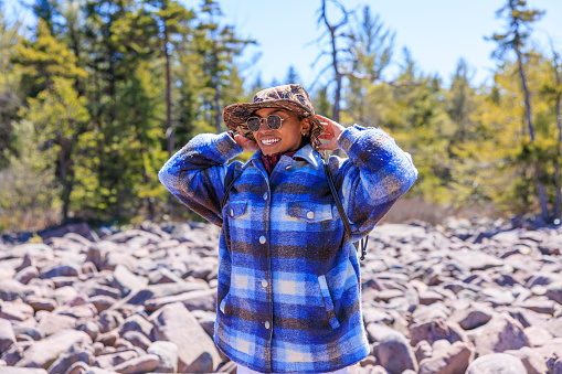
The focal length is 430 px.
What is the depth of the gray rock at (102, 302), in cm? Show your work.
Edges: (98, 312), (115, 299)
Physical size ≈ 23.5 cm
Size in the image = √((115 − 98)² + (312 − 299)²) = 21 px
Depth = focal length × physical size / size in the image = 430 × 23.5 / 21 = 481.2 cm
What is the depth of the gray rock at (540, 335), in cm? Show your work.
Edges: (526, 336), (552, 336)
Physical size ≈ 21.7 cm
Size in the image = 552 − 526 = 26 px
Depth = focal length × physical size / size in the image = 430 × 21.7 / 26 = 358.9 cm
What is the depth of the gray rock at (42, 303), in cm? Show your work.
Edges: (24, 300), (56, 306)
Physical size ≈ 35.4 cm
Size in the image = √((56 − 24)² + (306 − 300)²) = 33 px
Depth = focal length × physical size / size in the image = 430 × 35.4 / 33 = 461.3 cm
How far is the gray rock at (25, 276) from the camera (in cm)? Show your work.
Edges: (16, 280), (36, 267)
Physical size ≈ 31.8 cm
Size in the image = √((36 − 16)² + (280 − 267)²) = 24 px
Depth = focal length × physical size / size in the image = 430 × 31.8 / 24 = 569.8 cm
